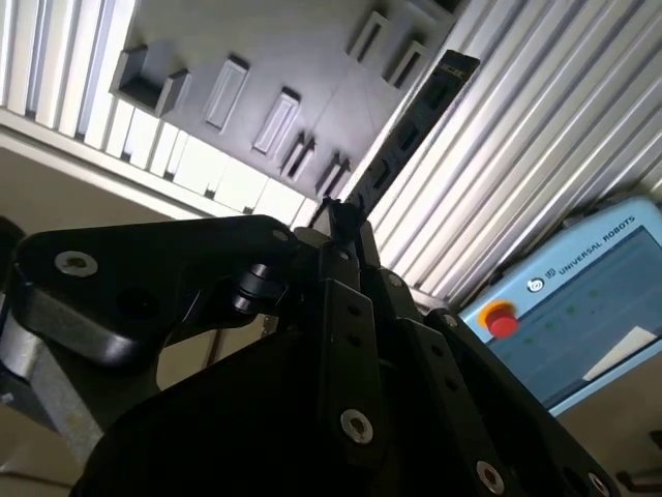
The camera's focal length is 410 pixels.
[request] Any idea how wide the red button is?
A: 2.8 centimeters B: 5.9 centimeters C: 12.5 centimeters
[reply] A
